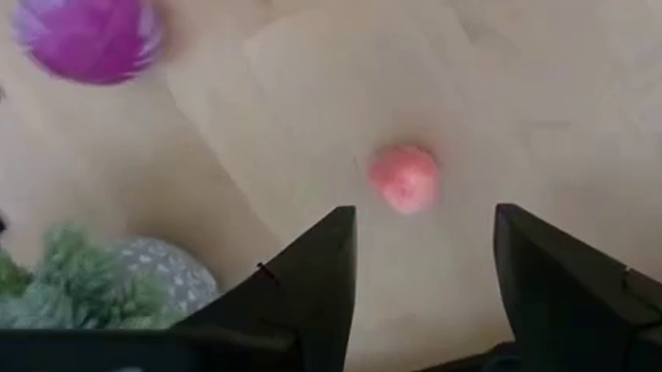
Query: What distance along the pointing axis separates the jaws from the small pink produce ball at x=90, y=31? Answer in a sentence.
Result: The small pink produce ball at x=90, y=31 is 102 mm ahead.
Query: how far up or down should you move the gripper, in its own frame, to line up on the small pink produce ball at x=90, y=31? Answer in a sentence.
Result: In the gripper frame, the vertical correction needed to align with the small pink produce ball at x=90, y=31 is 27 mm up.
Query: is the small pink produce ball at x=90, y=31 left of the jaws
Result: yes
